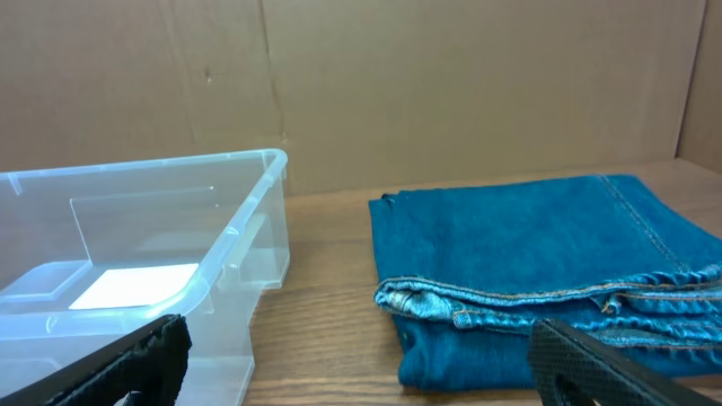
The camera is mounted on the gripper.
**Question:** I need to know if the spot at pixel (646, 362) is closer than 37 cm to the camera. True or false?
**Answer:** true

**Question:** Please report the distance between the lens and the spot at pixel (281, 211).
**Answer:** 41.5 cm

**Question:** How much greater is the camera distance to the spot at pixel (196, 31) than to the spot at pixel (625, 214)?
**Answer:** 16.8 cm

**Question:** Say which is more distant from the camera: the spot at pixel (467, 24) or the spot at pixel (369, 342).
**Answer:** the spot at pixel (467, 24)

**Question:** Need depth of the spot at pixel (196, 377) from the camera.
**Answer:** 23.4 cm

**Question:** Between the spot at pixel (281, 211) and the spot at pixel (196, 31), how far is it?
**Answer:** 32.3 cm

